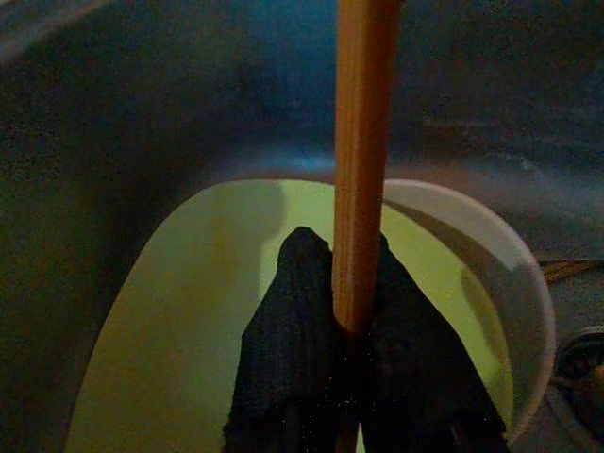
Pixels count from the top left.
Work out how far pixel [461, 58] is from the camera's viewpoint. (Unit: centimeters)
25.3cm

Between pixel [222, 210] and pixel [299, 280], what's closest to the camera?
pixel [299, 280]

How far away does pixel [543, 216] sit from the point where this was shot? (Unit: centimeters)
30.0cm

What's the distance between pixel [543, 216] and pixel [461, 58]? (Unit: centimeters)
14.4cm

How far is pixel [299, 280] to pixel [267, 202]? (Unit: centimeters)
17.5cm

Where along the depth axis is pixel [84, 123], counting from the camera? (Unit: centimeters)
21.9cm

